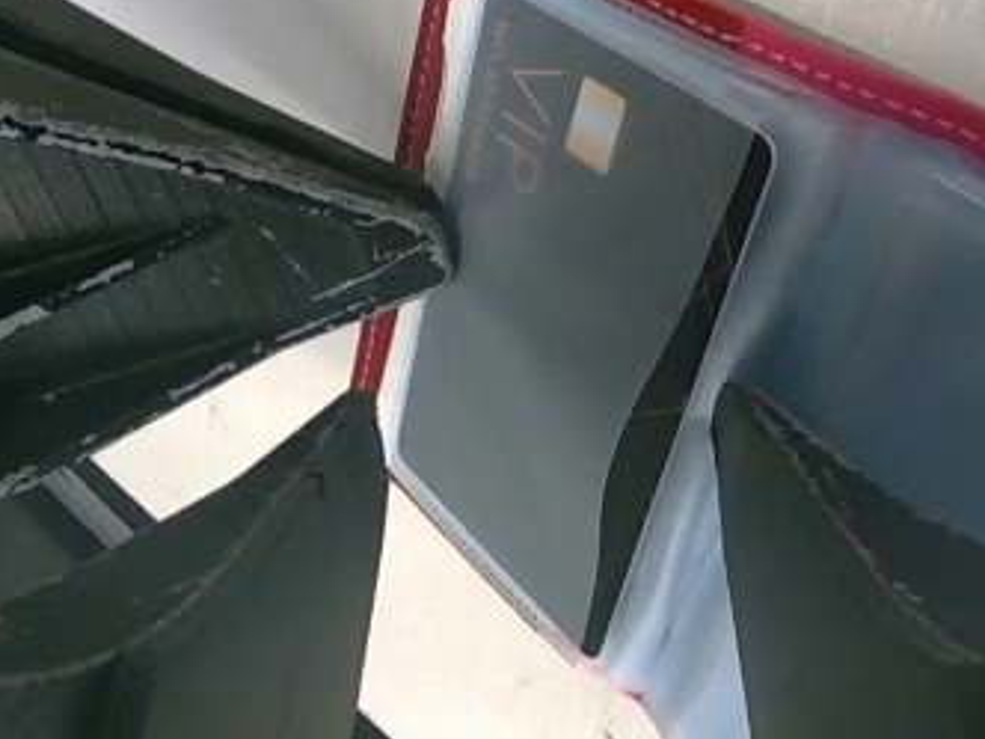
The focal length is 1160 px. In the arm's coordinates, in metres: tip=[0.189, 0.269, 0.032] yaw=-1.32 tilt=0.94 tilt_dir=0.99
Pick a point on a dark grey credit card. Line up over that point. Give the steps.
Dark grey credit card: pixel (603, 191)
Going straight down, the gripper lands at: (622, 388)
Gap right in the picture ~ -0.004 m
Gap up in the picture ~ 0.027 m
Picture right, in the arm's axes = (cos(yaw), sin(yaw)) = (cos(-1.32), sin(-1.32)) = (0.248, -0.969)
Picture up, in the arm's axes = (-sin(yaw), cos(yaw)) = (0.969, 0.248)
Move = gap right * picture right + gap up * picture up = -0.004 * (0.248, -0.969) + 0.027 * (0.969, 0.248) = (0.025, 0.011) m
New position = tip + move = (0.189, 0.269) + (0.025, 0.011) = (0.214, 0.280) m
Distance to move = sqrt(0.025**2 + 0.011**2) = 0.027 m
Lined up to begin with (within 0.02 m)? 0.027 >= 0.02, so no
